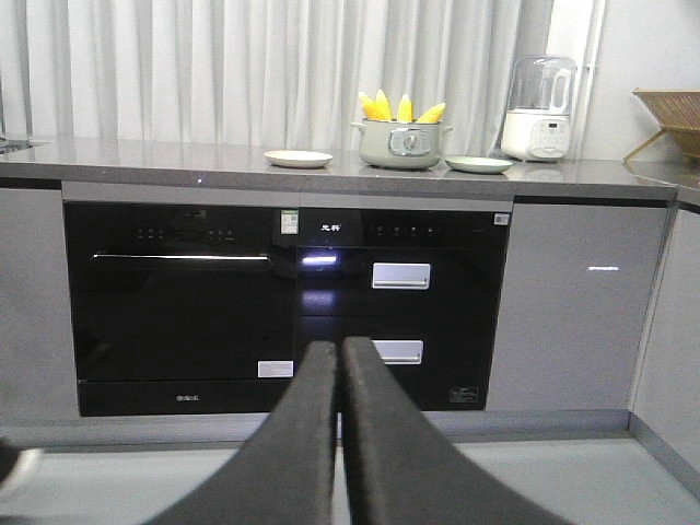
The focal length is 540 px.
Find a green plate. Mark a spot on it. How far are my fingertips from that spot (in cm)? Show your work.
Where the fingertips would meet: pixel (341, 372), depth ≈ 12.0 cm
Green plate: pixel (477, 165), depth ≈ 154.5 cm
Forward = object depth − fingertip depth = 154.5 − 12.0 = 142.5 cm
Right of the fingertips ≈ 39.0 cm
Down from the fingertips ≈ -23.6 cm
Distance = √(forward² + right² + down²) = √(142.5² + 39.0² + (-23.6)²) = 149.6 cm
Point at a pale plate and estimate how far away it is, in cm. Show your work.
Position in the image: (300, 159)
Opposite edges: (267, 159), (330, 159)
Apparent size = 330 − 267 = 63 px
Physical size ≈ 17.5 cm
Distance from the camera = focal length × physical size ÷ apparent size = 540 × 17.5 ÷ 63 = 150.0 cm
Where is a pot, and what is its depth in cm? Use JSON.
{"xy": [399, 144], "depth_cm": 149.4}
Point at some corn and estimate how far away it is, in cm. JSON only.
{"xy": [401, 108], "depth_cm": 167.5}
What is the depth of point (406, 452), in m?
0.074
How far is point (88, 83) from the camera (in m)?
1.880
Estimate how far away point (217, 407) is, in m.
1.553
